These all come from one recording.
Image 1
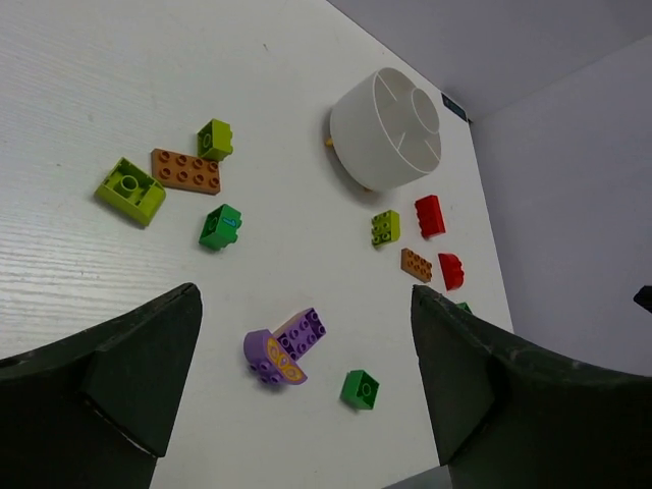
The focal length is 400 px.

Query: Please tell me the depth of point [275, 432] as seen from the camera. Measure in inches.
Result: 14.6
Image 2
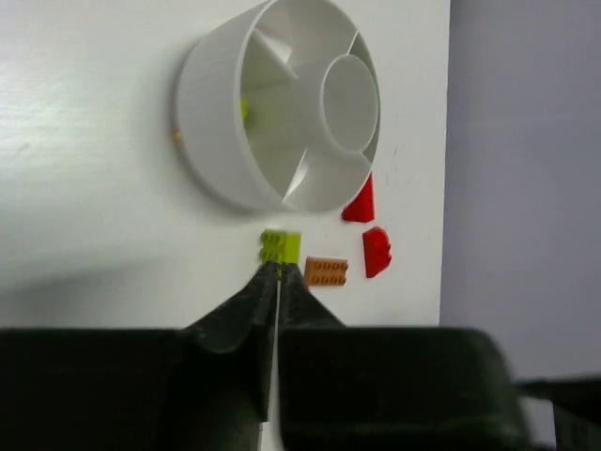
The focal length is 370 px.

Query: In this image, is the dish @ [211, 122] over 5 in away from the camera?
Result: yes
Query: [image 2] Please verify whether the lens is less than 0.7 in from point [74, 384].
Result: no
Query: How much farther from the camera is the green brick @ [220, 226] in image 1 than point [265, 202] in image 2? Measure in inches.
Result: 4.1
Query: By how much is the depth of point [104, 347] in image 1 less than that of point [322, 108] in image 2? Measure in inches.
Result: 5.3
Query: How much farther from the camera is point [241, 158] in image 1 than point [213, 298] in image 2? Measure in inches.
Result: 4.3
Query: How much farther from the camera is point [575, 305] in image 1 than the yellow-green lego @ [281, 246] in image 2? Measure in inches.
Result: 17.0
